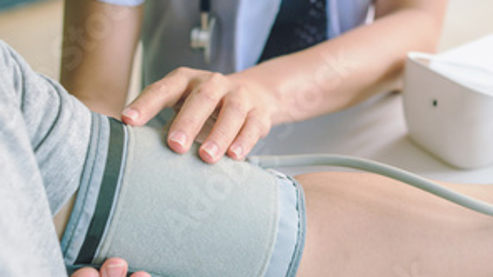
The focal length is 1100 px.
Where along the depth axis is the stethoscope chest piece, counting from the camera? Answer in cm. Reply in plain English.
The stethoscope chest piece sits 94.8 centimetres from the camera.

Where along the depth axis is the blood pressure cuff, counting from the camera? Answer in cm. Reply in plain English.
The blood pressure cuff sits 71.6 centimetres from the camera.

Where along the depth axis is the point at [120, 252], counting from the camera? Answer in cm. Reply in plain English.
The point at [120, 252] sits 71.2 centimetres from the camera.

